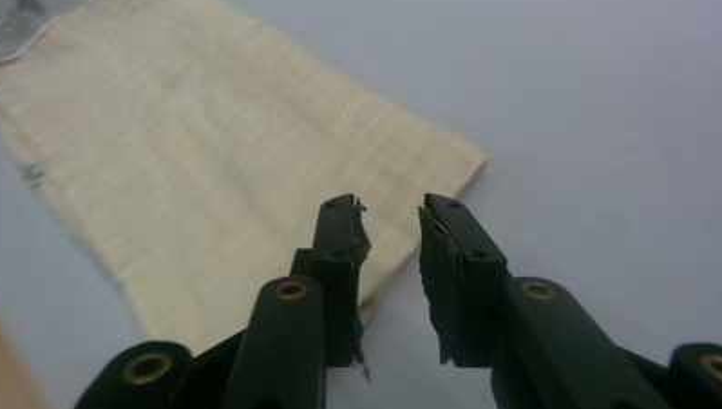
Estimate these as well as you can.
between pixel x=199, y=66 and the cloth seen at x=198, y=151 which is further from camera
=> Pixel x=199, y=66
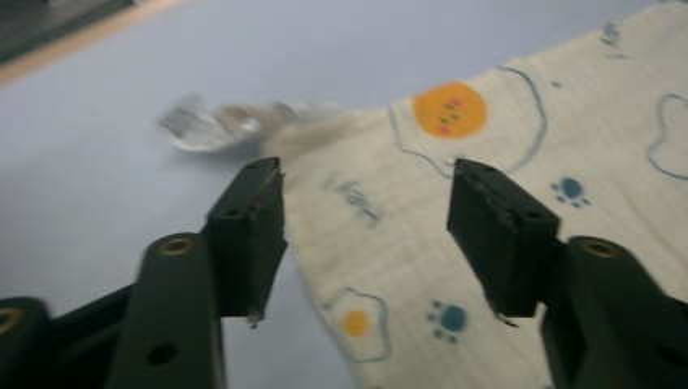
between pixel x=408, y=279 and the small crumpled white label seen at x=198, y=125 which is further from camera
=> The small crumpled white label seen at x=198, y=125
